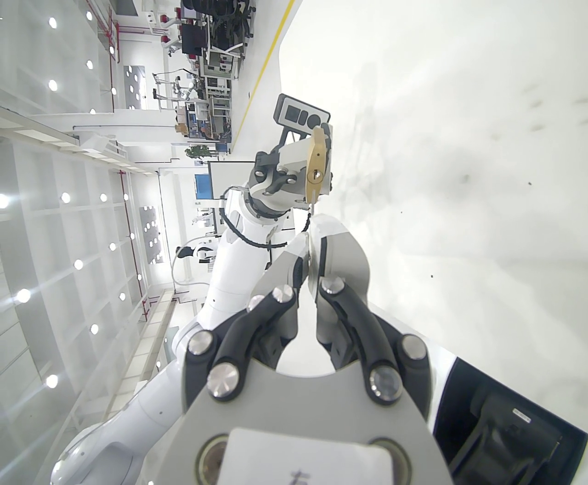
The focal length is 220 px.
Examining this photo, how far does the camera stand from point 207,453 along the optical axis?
50 millimetres

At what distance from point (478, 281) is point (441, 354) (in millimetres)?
109

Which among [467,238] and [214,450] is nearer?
[214,450]

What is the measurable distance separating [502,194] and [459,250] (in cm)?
6.4

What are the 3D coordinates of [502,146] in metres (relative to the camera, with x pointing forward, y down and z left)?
(0.162, -0.070, -0.167)

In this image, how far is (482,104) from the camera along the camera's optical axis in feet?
0.559

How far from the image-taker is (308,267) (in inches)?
4.51

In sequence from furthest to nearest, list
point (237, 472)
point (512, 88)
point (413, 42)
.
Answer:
point (413, 42) > point (512, 88) > point (237, 472)

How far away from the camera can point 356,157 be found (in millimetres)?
342

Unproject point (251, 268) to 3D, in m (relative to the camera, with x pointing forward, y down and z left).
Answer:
(0.354, 0.056, 0.063)

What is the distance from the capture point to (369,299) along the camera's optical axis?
14.27 inches

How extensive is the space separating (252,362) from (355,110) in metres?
0.367

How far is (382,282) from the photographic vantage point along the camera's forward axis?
32.4cm

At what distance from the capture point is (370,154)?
0.313 meters

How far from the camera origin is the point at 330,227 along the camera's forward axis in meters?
0.102

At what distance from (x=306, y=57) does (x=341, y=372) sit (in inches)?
22.78

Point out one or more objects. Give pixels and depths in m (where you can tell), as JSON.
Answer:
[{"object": "thin key", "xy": [311, 209]}, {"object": "padlock", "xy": [316, 159], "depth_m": 0.149}]

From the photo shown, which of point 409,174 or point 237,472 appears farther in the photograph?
point 409,174
